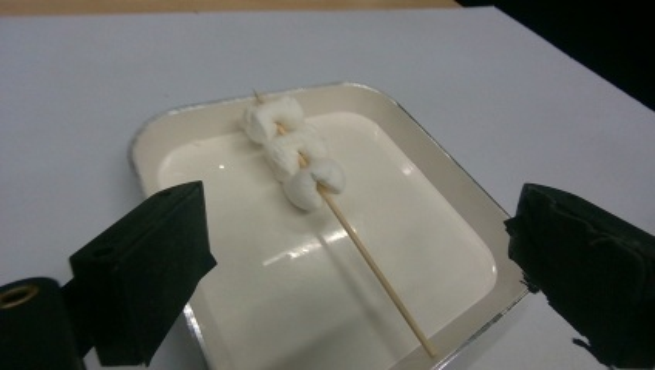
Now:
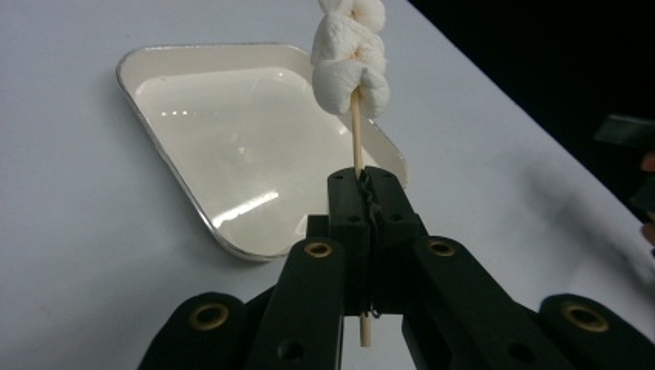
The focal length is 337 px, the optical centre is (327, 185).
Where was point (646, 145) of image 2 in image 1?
out of view
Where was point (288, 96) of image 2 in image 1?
[355, 148]
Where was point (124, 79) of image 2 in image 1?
[139, 157]
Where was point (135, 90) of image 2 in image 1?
[157, 166]
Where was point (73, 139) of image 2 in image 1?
[72, 241]
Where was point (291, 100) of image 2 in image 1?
[359, 154]
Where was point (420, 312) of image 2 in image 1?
on the gripper
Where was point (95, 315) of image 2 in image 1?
out of view
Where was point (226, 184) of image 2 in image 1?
[265, 293]
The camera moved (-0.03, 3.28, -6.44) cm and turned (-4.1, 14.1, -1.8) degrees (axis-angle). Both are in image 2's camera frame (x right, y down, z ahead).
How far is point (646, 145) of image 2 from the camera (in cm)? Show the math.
Same point in image 1: out of view, so can't triangulate
Estimated depth ≈ 29.7 cm
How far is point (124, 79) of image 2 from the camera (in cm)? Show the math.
Same point in image 1: (139, 157)
Lens distortion: small
With the camera's turn undone = (139, 157) rotated by (4.1, -14.1, 1.8) degrees = (9, 116)
Disparity in x = 9 − 124 = -115 px
Pixels from centre = 9 − 327 = -318 px
Depth = (focal length × move right − pixels from centre × move ahead) / disparity = (337 × (-0.03) − (-318) × (-6.44)) / (-115) = (-10.11 − 2047.92) / (-115) = -2058.03 / (-115) = 17.9 cm
